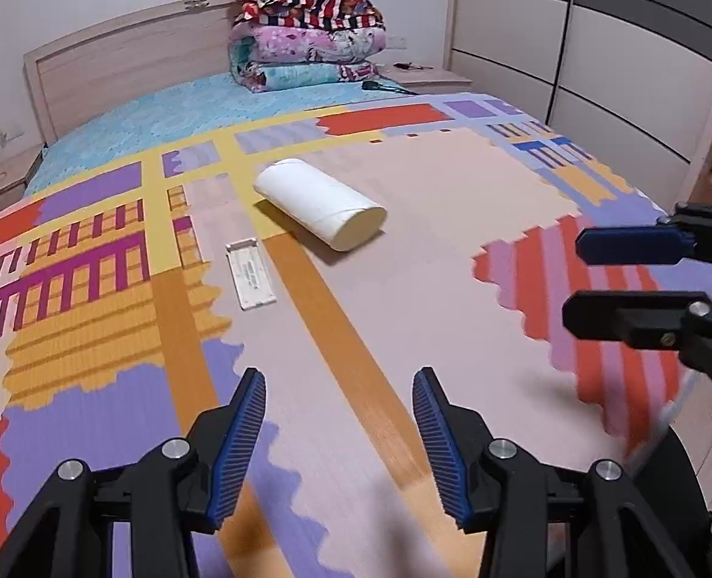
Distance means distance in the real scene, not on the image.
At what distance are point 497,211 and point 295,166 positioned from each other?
18.1cm

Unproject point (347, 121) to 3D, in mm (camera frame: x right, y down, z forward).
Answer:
(-9, -205, 424)

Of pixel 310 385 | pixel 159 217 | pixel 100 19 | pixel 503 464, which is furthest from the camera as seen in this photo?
pixel 100 19

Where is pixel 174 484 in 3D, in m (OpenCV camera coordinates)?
(-0.039, 0.043, 0.065)

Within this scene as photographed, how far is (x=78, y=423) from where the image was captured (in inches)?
6.30

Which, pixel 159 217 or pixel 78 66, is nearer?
pixel 159 217

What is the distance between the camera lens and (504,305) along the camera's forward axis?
0.240 meters

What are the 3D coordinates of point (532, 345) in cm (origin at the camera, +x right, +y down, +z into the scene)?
(11.4, 3.6, 21.8)

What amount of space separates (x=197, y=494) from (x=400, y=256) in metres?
0.221

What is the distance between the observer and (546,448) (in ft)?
0.564

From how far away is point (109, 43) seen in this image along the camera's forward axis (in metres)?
1.156

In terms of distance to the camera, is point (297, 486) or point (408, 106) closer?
point (297, 486)

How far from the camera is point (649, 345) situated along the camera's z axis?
0.284ft

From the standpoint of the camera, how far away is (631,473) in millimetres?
156

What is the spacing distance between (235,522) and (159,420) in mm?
70

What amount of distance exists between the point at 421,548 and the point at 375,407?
78 mm

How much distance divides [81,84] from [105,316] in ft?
5.922

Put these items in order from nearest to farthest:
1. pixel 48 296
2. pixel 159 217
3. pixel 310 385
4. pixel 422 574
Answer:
pixel 422 574, pixel 310 385, pixel 48 296, pixel 159 217

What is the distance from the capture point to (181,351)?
20.2 centimetres

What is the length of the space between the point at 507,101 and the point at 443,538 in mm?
2245

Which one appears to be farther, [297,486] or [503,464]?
[297,486]

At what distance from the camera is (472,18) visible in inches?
68.72

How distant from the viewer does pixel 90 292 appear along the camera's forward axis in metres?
0.226
